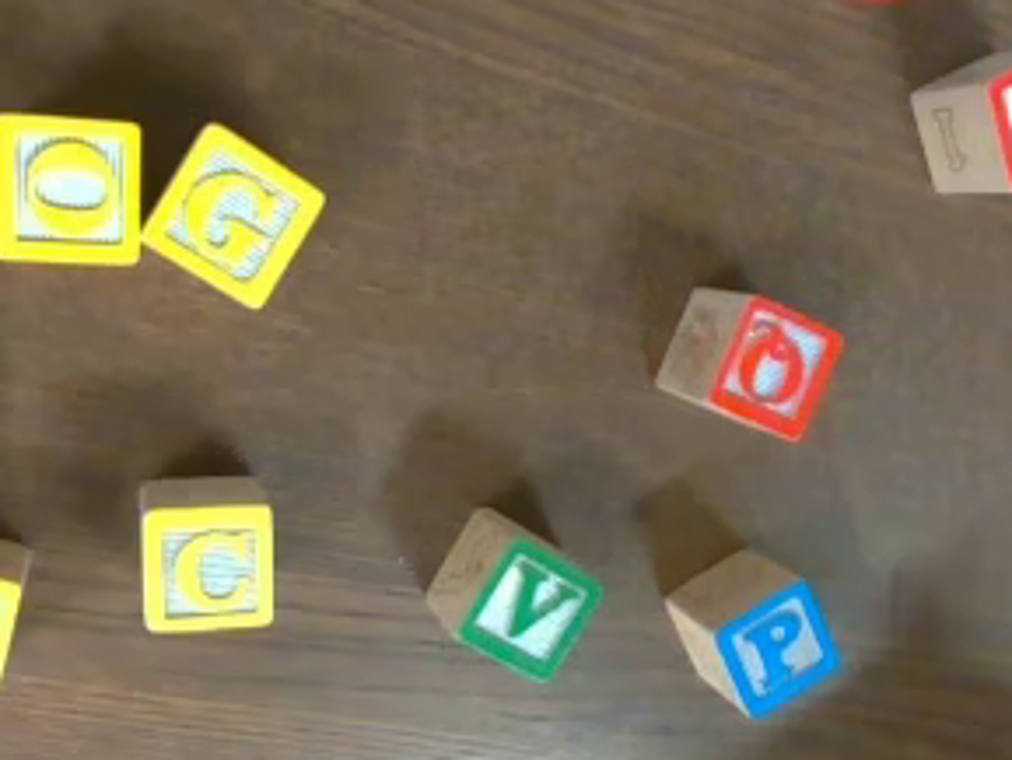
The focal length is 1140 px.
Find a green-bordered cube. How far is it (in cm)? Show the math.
Position in the image: (509, 593)
Edges: (447, 557), (579, 636)
Size in pixels = √((579 - 447)² + (636 - 557)²) = 154 px
Actual size ≈ 4.1 cm
Depth = focal length × actual size / size in pixels = 1140 × 4.1 / 154 = 30.4 cm
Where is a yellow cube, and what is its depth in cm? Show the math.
Position in the image: (239, 211)
Edges: (172, 179), (295, 254)
Size in pixels = √((295 - 172)² + (254 - 179)²) = 144 px
Actual size ≈ 3.1 cm
Depth = focal length × actual size / size in pixels = 1140 × 3.1 / 144 = 24.5 cm
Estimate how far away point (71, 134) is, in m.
0.240
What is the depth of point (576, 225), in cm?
30.3
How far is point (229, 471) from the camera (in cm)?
29.5
